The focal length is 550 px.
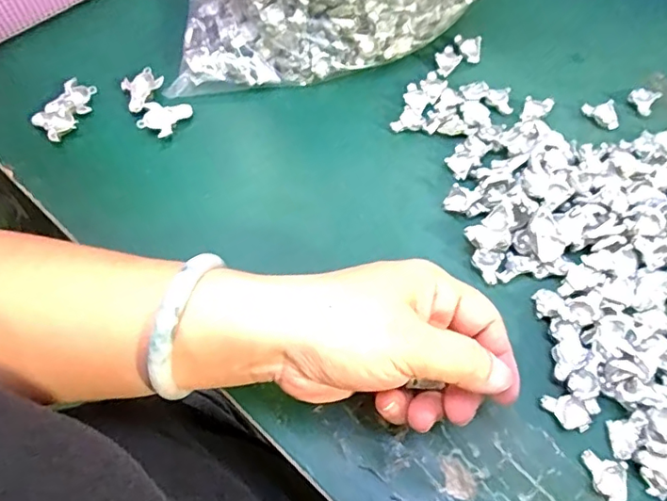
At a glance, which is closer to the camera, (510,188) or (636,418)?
(636,418)

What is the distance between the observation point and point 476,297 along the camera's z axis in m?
0.253

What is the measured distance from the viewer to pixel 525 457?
0.878 ft

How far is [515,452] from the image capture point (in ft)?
0.882

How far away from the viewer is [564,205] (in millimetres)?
321

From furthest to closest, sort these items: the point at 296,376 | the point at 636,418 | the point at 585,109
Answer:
the point at 585,109 > the point at 636,418 > the point at 296,376

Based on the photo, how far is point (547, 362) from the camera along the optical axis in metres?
0.291

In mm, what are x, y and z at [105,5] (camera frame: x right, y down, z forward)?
(-182, -196, 437)

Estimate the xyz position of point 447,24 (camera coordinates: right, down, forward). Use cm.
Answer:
(8.0, -16.0, 38.7)

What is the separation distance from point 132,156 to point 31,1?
0.151 meters

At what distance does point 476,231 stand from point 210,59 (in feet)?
0.709

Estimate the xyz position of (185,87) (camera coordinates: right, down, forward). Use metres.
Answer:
(-0.104, -0.115, 0.385)

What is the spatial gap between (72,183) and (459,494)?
0.967ft

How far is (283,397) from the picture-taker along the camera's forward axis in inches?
11.27

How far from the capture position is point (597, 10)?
0.421 meters

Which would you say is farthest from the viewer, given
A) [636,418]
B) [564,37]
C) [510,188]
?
[564,37]

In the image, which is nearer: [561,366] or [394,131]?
[561,366]

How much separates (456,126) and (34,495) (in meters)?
0.302

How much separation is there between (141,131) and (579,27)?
12.98 inches

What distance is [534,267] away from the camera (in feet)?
1.019

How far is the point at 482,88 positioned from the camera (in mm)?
373

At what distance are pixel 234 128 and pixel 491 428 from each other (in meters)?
0.248

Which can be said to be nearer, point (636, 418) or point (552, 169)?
point (636, 418)
